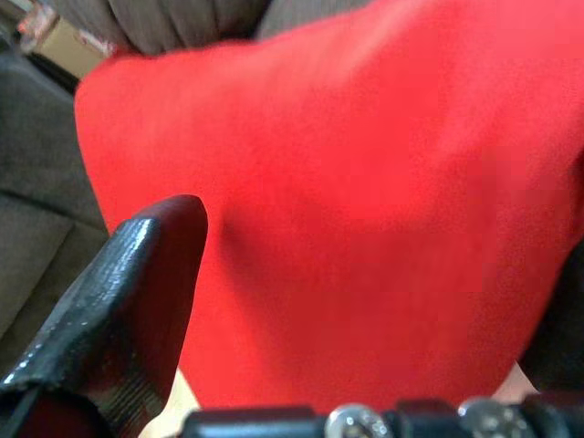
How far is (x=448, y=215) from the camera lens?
0.230 ft

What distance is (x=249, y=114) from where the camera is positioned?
10.3 centimetres

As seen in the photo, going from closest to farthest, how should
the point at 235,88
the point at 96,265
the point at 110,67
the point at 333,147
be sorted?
the point at 96,265 < the point at 333,147 < the point at 235,88 < the point at 110,67

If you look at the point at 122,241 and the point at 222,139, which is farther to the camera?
the point at 222,139

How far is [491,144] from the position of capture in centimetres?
6.7

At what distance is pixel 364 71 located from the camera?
0.258 ft

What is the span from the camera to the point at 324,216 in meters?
0.087

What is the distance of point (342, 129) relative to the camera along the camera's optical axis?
8.4 cm

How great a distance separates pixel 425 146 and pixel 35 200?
0.953 m

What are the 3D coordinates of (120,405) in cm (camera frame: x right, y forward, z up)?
(-2.8, 6.1, -3.2)

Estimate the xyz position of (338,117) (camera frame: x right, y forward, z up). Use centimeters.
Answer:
(1.1, 8.4, 2.3)

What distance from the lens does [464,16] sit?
69 mm

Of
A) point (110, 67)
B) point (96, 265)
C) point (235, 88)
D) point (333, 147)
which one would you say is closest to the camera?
point (96, 265)

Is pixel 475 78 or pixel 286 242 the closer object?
pixel 475 78

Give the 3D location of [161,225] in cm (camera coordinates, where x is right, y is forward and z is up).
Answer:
(-2.4, 7.0, -0.2)

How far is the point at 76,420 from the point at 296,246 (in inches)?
2.24

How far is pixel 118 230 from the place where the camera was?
6.9cm

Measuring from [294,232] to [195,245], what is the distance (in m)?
0.025

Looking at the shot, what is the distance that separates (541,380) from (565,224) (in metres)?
0.030

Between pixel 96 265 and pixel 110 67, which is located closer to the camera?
pixel 96 265

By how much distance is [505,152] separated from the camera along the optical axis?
0.066m

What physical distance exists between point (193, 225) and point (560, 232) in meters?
0.075

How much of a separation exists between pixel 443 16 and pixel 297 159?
43 millimetres
